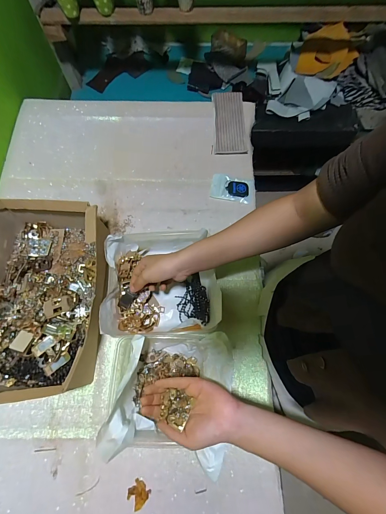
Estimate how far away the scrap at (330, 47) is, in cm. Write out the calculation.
Edge pixels: (299, 53), (359, 53)
Real size ≈ 19.0 cm
Apparent size = 359 - 299 = 60 px
Focal length ≈ 260 px
Depth = focal length * real size / apparent size = 260 * 19.0 / 60 = 82.3 cm
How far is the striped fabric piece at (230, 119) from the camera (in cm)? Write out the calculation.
Edge pixels: (228, 91), (230, 154)
Real size ≈ 16.3 cm
Apparent size = sqrt((230 - 228)^2 + (154 - 91)^2) = 63 px
Depth = focal length * real size / apparent size = 260 * 16.3 / 63 = 67.3 cm
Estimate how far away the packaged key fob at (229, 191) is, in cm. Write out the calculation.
Edge pixels: (210, 185), (254, 192)
Real size ≈ 10.8 cm
Apparent size = sqrt((254 - 210)^2 + (192 - 185)^2) = 45 px
Depth = focal length * real size / apparent size = 260 * 10.8 / 45 = 62.4 cm
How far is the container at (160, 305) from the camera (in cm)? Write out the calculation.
Edge pixels: (100, 305), (222, 305)
Real size ≈ 24.2 cm
Apparent size = 222 - 100 = 122 px
Depth = focal length * real size / apparent size = 260 * 24.2 / 122 = 51.6 cm
